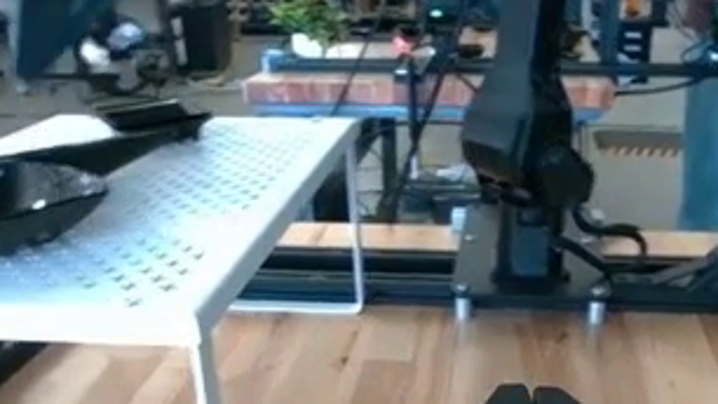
the spot at pixel (592,259) depth (from camera): 59.3 centimeters.
the spot at pixel (242,229) distance to camera: 37.4 centimeters.
the spot at pixel (498,238) depth estimate: 62.5 centimeters.
larger camera distance the spot at pixel (26,165) or the spot at pixel (200,386): The spot at pixel (26,165).
the spot at pixel (463,402) camera depth: 48.7 centimeters.
estimated 3D distance, the spot at pixel (498,238) to the spot at pixel (242,229): 30.3 centimeters.
